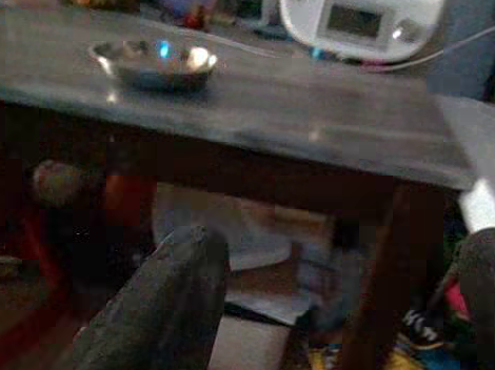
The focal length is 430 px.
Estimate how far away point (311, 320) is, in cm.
88.9
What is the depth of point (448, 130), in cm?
51.0
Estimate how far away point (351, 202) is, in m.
0.456
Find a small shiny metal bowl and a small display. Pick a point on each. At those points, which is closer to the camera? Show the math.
Small shiny metal bowl: pixel (147, 57), depth: about 50.4 cm
Small display: pixel (347, 20), depth: about 70.7 cm
Comparison: 50.4 < 70.7
Closer to the camera: small shiny metal bowl
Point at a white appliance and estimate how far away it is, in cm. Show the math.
Pixel: (384, 20)
Edges: (282, 17), (440, 17)
Span in the image = 440 - 282 = 158 px
Physical span: about 26.0 cm
Distance from the camera = focal length * physical span / span in the image = 430 * 26.0 / 158 = 70.8 cm
